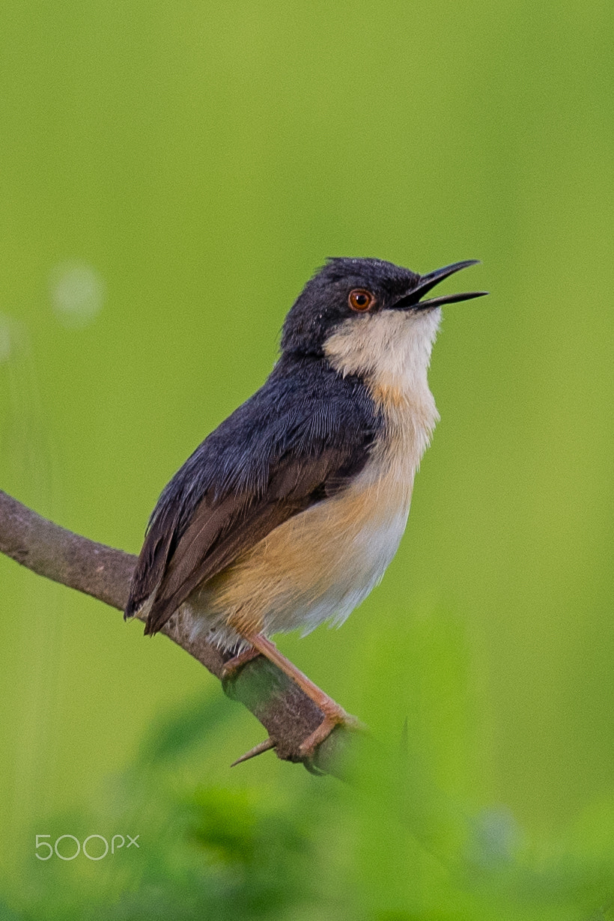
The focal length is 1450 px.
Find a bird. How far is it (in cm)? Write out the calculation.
Position in the image: (305, 475)
Opposite edges: (216, 644), (408, 272)
Span in pixels = √((408 - 216)² + (644 - 272)²) = 419 px
Actual span ≈ 6.1 cm
Depth = focal length × actual span / span in pixels = 1450 × 6.1 / 419 = 21.1 cm
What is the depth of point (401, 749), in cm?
9.5
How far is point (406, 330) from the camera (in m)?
0.228
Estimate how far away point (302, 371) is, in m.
0.229
